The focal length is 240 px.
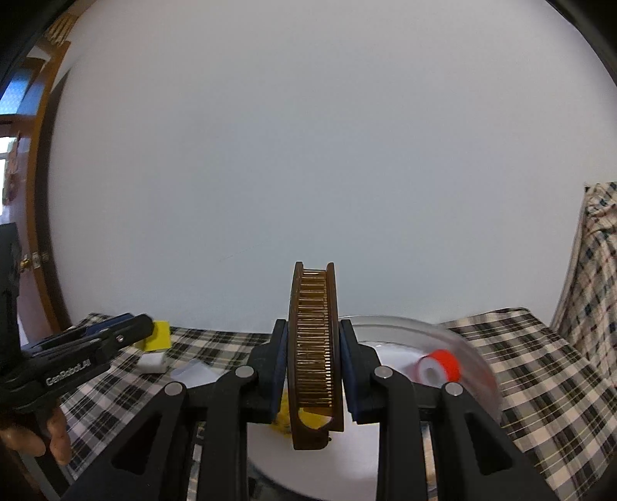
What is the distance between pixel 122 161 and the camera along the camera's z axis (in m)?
0.389

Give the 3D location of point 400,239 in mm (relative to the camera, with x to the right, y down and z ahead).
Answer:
(145, -43, 363)

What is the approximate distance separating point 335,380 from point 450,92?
455 millimetres

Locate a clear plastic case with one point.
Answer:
(193, 372)

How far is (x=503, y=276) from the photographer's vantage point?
0.353 meters

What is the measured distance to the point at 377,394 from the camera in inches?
2.83

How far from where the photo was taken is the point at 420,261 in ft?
1.207

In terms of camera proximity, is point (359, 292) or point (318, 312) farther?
point (359, 292)

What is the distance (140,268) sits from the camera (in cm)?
44.9

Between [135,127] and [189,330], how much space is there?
19.03 inches

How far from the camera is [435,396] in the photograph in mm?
66

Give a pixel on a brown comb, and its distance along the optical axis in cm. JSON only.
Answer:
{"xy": [314, 347], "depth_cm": 10.5}

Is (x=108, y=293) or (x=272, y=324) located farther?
(x=108, y=293)

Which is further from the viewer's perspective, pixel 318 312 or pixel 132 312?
pixel 132 312

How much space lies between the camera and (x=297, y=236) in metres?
0.384

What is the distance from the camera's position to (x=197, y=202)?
0.393 metres

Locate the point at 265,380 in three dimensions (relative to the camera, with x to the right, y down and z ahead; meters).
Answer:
(-0.016, 0.041, 0.077)

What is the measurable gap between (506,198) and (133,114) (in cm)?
81.0

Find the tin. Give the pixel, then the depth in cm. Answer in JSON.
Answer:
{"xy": [474, 362], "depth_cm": 20.3}

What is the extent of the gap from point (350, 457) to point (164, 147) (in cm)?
57.5
